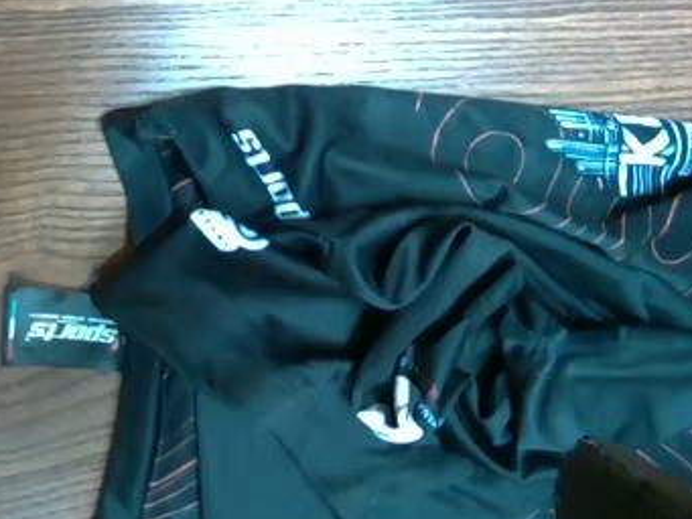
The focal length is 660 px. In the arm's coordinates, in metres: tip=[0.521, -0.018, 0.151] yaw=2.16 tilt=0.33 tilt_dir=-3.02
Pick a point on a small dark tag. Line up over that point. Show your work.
Small dark tag: at (57, 335)
Spot straight below the gripper: (184, 255)
Gap right in the picture ≈ -0.046 m
Gap up in the picture ≈ -0.032 m
Picture right, in the arm's axes = (cos(yaw), sin(yaw)) = (cos(2.16), sin(2.16)) = (-0.556, 0.831)
Picture up, in the arm's axes = (-sin(yaw), cos(yaw)) = (-0.831, -0.556)
Move = gap right · picture right + gap up · picture up = -0.046 · (-0.556, 0.831) + (-0.032) · (-0.831, -0.556) = (0.052, -0.020) m
Goal = tip + move = (0.521, -0.018) + (0.052, -0.020) = (0.573, -0.038) m
Distance to move = √(0.052² + (-0.020)²) = 0.056 m
Lined up before moving (within 0.02 m)? 0.056 ≥ 0.02, so no
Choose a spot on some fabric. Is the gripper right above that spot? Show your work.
Fabric: at (607, 276)
Spot straight below the gripper: (184, 255)
Gap right in the picture ≈ 0.166 m
Gap up in the picture ≈ -0.010 m
Picture right, in the arm's axes = (cos(yaw), sin(yaw)) = (cos(2.16), sin(2.16)) = (-0.556, 0.831)
Picture up, in the arm's axes = (-sin(yaw), cos(yaw)) = (-0.831, -0.556)
Move = gap right · picture right + gap up · picture up = 0.166 · (-0.556, 0.831) + (-0.010) · (-0.831, -0.556) = (-0.084, 0.144) m
Goal = tip + move = (0.521, -0.018) + (-0.084, 0.144) = (0.437, 0.126) m
Distance to move = √((-0.084)² + 0.144²) = 0.167 m
Lined up (within 0.02 m)? 0.167 ≥ 0.02, so no
